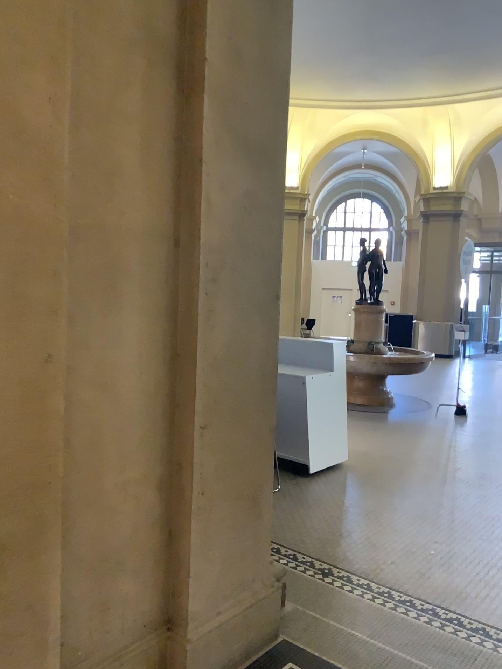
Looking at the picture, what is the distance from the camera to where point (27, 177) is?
155cm

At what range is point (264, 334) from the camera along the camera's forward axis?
8.09 ft

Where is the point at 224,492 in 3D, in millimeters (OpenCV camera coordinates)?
(-109, 655, 2333)

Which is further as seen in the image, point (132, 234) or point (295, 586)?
point (295, 586)

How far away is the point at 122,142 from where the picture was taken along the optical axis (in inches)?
75.4

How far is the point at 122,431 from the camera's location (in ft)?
6.58

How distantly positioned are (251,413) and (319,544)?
1555 mm

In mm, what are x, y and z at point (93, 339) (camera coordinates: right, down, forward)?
(-532, 18, 1891)

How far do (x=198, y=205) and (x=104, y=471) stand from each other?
1030 millimetres

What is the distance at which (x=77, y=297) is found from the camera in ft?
5.99

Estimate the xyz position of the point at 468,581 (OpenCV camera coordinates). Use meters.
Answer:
(1.23, 1.39, 3.17)

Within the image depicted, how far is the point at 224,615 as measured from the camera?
234 cm

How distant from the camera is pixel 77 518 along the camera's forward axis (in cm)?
189

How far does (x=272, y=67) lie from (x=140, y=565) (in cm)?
208

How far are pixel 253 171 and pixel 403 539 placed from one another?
263 centimetres

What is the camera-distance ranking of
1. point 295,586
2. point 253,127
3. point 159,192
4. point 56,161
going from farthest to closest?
point 295,586
point 253,127
point 159,192
point 56,161

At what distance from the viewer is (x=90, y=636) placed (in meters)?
1.95

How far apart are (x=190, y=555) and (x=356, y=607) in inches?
43.9

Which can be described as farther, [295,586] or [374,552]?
[374,552]

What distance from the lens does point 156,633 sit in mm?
2169

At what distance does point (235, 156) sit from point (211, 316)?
2.14 ft

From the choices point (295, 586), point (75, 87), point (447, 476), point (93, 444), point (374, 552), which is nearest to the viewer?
point (75, 87)

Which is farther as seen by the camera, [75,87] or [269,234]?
[269,234]
